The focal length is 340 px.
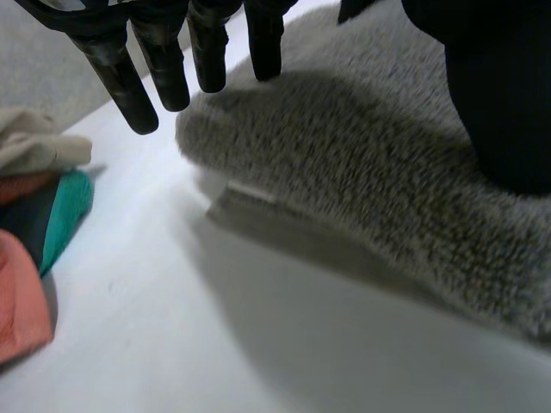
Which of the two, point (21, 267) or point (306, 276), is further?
point (21, 267)

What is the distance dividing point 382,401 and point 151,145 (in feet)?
0.979

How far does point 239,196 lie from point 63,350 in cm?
12.3

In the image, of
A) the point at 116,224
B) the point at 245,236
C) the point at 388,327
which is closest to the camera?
the point at 388,327

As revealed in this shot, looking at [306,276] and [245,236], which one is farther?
[245,236]

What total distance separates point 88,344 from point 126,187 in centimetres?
14.7

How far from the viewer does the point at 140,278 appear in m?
0.188

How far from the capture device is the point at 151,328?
6.27 inches

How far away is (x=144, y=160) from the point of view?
30.9 cm

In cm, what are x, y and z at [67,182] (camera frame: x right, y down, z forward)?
(-18.1, -2.3, 29.1)

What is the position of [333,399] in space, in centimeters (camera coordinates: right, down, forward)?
(1.9, 6.2, 11.0)

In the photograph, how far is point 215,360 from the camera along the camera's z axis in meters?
0.135

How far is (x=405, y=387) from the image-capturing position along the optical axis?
0.343 feet

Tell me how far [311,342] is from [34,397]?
0.137 metres

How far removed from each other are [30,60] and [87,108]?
0.103 metres

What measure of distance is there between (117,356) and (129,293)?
0.036m

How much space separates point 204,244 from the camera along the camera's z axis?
0.611 ft

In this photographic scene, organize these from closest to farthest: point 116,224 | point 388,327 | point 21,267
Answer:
point 388,327 → point 21,267 → point 116,224

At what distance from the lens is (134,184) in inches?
11.01

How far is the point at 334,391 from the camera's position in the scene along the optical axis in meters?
0.112

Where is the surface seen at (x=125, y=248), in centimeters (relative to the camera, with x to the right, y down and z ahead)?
(-9.7, 2.5, 21.6)

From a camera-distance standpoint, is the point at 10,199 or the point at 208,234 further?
the point at 10,199

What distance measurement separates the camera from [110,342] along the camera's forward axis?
16.3cm
